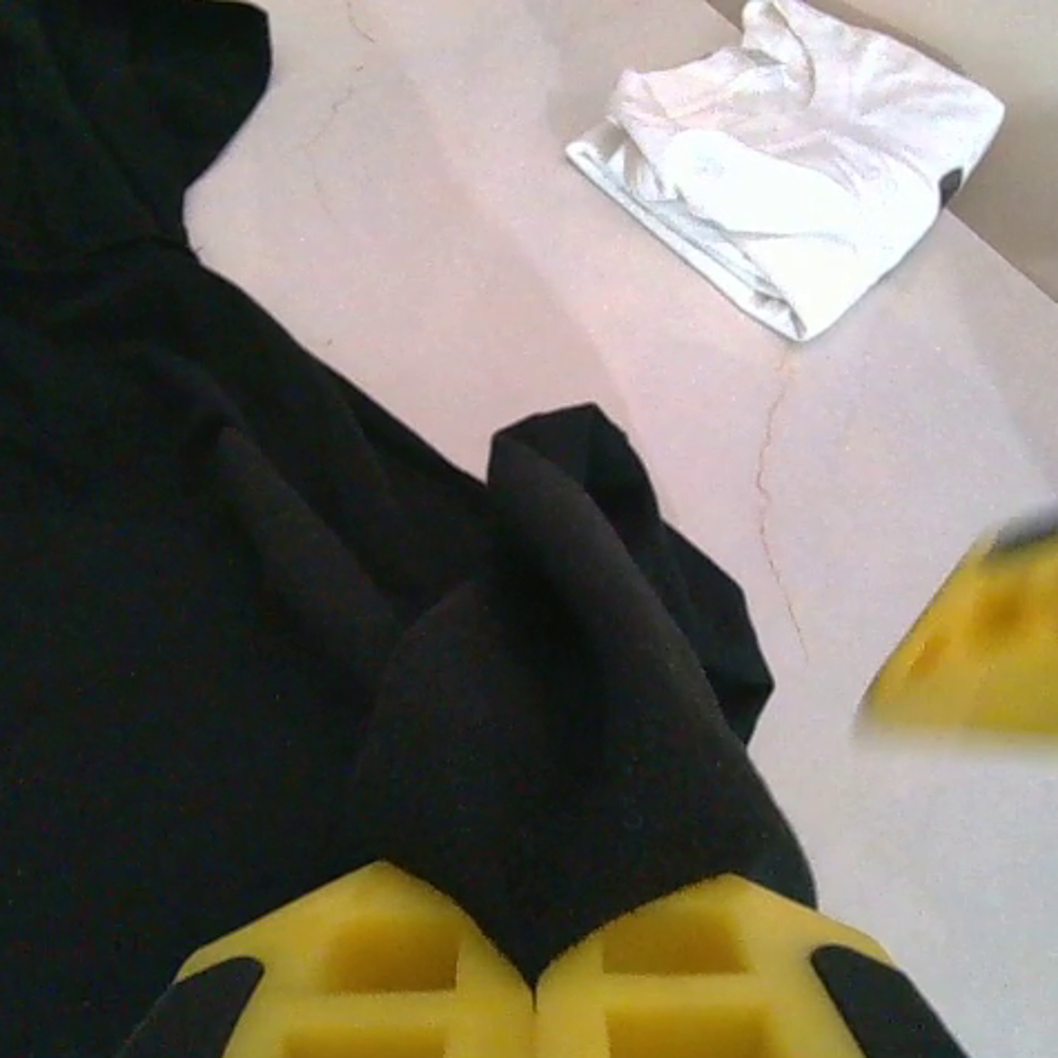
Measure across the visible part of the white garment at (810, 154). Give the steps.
True span ≈ 15.6 cm
Edges: (699, 61), (916, 242)
Span in the image = sqrt((916 - 699)^2 + (242 - 61)^2) = 283 px
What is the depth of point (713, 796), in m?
0.080
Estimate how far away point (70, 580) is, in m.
0.313
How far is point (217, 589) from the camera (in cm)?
32.3
